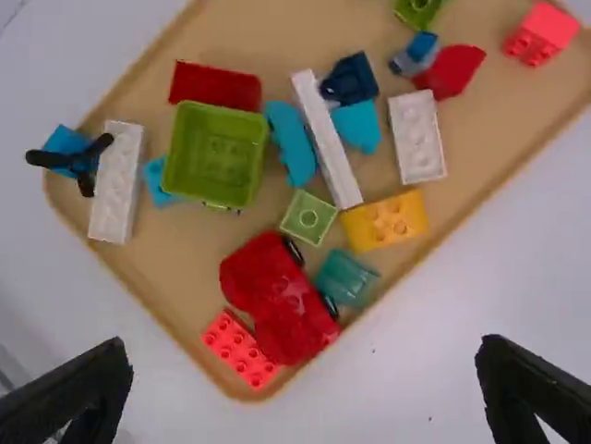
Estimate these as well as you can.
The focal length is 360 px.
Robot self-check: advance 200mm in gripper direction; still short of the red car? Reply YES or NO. NO
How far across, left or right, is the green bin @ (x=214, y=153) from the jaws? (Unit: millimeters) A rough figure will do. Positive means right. -67
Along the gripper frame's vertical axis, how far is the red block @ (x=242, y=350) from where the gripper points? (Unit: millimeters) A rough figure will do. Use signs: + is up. -141
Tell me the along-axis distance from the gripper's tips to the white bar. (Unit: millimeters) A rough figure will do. 171
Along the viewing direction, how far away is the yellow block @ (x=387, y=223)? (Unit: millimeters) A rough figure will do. 260
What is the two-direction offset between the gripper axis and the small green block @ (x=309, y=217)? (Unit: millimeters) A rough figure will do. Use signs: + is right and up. (+4, -39)
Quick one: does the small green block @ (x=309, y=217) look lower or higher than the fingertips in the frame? higher
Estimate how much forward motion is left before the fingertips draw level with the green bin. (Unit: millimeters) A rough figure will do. 196
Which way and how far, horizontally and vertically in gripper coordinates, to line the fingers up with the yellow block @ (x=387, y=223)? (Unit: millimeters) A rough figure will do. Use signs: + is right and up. (+60, -40)
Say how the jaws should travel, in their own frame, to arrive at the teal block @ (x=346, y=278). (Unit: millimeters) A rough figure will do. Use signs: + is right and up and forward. (+32, -82, +155)
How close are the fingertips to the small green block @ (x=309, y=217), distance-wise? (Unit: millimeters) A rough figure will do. 174
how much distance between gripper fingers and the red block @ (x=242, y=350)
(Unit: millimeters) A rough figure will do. 206
